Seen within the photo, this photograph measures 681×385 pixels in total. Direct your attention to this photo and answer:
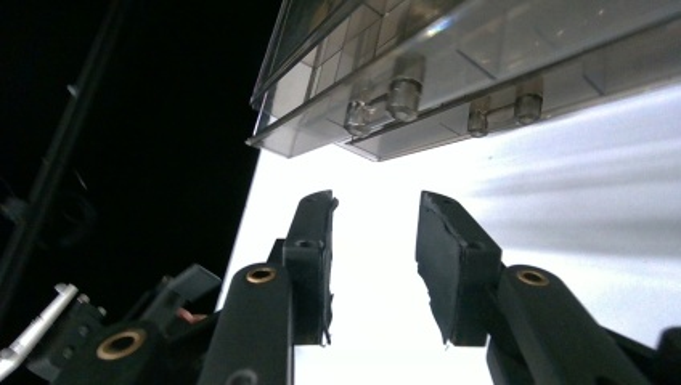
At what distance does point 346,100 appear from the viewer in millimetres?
134

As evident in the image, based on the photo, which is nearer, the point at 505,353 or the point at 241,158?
the point at 505,353

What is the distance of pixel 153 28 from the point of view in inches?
44.94

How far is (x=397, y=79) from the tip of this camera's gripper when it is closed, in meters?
0.045

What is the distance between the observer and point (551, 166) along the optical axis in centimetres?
15.5

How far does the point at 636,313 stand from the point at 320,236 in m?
0.116

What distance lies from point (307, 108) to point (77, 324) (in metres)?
0.271

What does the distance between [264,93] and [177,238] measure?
1060 millimetres

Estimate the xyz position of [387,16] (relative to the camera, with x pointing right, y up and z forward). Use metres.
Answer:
(0.017, 0.064, 0.127)

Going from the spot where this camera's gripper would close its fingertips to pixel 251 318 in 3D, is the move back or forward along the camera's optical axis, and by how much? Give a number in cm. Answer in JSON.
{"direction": "back", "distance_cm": 5.7}

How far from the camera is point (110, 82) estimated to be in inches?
41.76

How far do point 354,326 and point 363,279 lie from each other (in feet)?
0.106

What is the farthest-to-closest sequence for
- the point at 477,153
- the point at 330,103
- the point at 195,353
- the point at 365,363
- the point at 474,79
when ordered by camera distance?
the point at 365,363 > the point at 477,153 > the point at 330,103 > the point at 474,79 > the point at 195,353

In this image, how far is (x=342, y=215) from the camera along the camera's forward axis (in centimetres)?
29.6

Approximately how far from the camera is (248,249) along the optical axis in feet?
1.585

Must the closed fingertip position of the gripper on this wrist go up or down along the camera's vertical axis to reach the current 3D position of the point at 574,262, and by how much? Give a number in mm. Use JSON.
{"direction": "down", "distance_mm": 21}

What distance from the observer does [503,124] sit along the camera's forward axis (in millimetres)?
172

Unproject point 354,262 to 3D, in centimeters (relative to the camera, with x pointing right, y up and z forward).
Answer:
(1.1, -5.2, 26.3)

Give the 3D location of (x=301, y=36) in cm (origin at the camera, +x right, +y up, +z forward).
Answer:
(-2.0, 8.0, 17.8)

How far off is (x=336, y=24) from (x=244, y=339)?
0.123m

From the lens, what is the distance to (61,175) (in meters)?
0.936

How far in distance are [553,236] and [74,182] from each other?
3.973ft

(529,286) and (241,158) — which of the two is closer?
(529,286)

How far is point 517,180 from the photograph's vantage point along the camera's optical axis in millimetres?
167

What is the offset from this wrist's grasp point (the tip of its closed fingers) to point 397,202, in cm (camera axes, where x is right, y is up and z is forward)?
(3.0, -0.1, 12.7)

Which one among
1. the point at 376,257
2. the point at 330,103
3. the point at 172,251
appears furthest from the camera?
the point at 172,251

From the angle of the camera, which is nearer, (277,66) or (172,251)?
(277,66)
